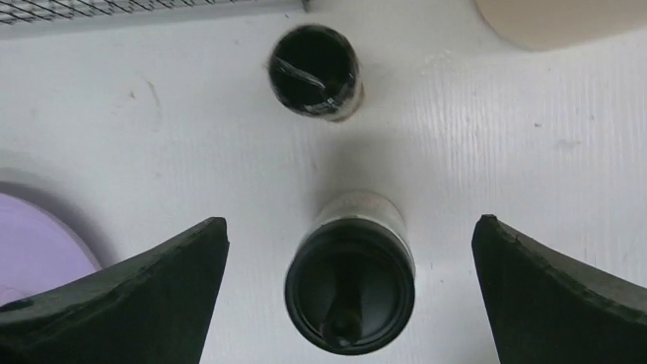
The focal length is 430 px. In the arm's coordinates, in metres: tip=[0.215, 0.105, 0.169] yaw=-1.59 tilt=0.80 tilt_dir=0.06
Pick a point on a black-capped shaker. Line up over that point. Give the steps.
Black-capped shaker: pixel (349, 289)
Spot straight below the gripper: (370, 180)
Gap right in the picture ≈ -0.003 m
Gap up in the picture ≈ -0.035 m
Picture right, in the arm's axes = (cos(yaw), sin(yaw)) = (cos(-1.59), sin(-1.59)) = (-0.019, -1.000)
Picture up, in the arm's axes = (-sin(yaw), cos(yaw)) = (1.000, -0.019)
Move = gap right * picture right + gap up * picture up = -0.003 * (-0.019, -1.000) + (-0.035) * (1.000, -0.019) = (-0.035, 0.004) m
Goal = tip + move = (0.215, 0.105) + (-0.035, 0.004) = (0.180, 0.109) m
Length of the move = sqrt((-0.035)^2 + 0.004^2) = 0.035 m
Lined up before moving (within 0.02 m)? 0.035 >= 0.02, so no
